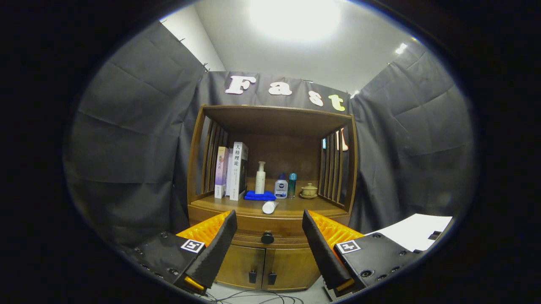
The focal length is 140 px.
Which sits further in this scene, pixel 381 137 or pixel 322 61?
pixel 322 61

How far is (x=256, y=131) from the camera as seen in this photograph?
2.287 ft

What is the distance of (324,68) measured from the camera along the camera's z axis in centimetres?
161.2

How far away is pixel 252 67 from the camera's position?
1.816m

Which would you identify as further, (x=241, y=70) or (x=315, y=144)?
(x=241, y=70)

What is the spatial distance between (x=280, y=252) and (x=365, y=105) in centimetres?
171.5

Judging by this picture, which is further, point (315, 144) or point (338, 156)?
point (315, 144)

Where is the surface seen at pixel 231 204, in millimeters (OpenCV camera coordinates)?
(-151, 193, 458)

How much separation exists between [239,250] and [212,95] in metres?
1.355

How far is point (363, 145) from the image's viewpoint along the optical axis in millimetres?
1163

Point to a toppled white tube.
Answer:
(269, 207)

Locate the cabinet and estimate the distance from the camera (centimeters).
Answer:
(270, 257), 34.8 centimeters

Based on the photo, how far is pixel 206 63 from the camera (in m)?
1.121

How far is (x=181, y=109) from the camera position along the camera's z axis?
88.9cm

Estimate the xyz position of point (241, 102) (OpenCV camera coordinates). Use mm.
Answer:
(-293, -581, 1162)

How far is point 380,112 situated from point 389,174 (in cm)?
69.8

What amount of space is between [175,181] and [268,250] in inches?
33.25

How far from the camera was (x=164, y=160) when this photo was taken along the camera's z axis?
2.374 ft

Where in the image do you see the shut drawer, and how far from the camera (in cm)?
(267, 226), 36.0 cm

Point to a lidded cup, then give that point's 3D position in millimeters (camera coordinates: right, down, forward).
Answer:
(309,191), at (170, 184, 632)

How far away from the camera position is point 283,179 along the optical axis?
2.065 ft
